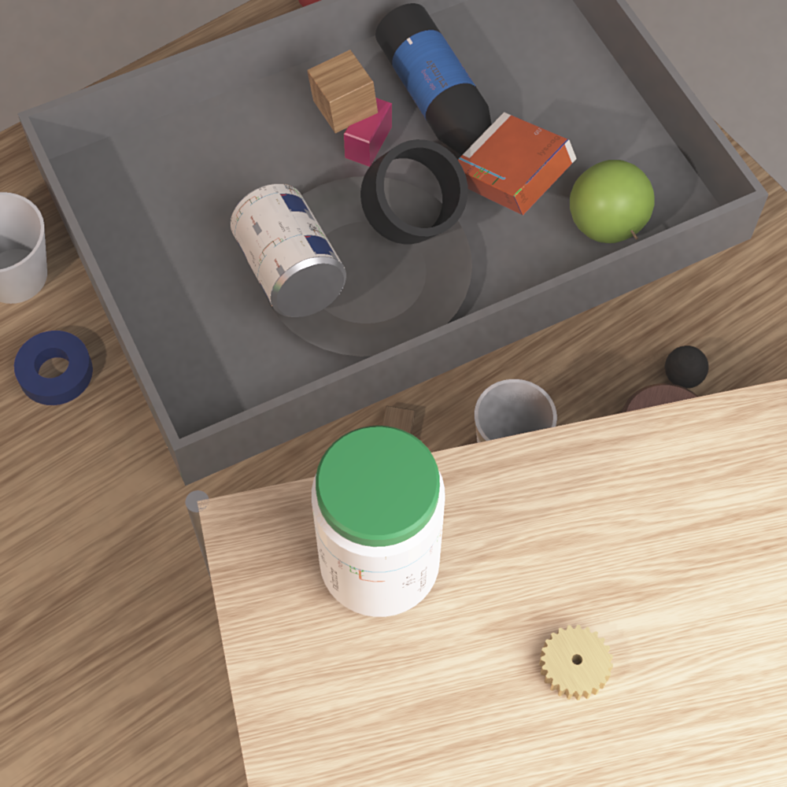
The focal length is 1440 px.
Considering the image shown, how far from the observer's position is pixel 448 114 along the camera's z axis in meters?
1.412

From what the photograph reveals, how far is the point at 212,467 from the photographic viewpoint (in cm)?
128.6

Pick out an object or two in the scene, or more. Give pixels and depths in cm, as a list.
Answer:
- ball [686,367]: 130.5 cm
- plate [384,271]: 138.7 cm

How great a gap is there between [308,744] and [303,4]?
892mm

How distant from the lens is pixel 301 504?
0.946 m

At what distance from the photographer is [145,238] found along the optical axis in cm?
140.9

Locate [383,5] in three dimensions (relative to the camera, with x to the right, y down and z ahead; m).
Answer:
(-0.010, -0.403, 1.491)

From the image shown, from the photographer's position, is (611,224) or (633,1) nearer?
(611,224)

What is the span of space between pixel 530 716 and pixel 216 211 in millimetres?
710

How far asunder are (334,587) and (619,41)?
0.812m

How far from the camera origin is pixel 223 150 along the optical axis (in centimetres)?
145.7

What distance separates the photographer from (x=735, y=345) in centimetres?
135.8

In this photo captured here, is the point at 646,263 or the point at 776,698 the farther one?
the point at 646,263

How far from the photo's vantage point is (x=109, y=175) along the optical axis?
4.735ft

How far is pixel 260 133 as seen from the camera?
1467 millimetres

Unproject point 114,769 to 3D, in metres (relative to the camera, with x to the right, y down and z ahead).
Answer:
(-0.228, 0.308, 1.177)

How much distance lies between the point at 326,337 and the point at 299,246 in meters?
0.102
